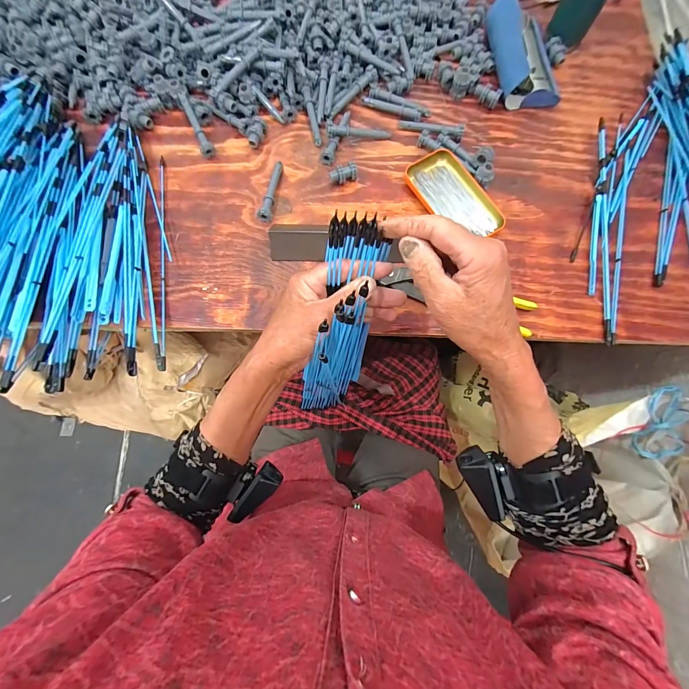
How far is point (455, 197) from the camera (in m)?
0.439
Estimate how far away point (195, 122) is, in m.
0.458
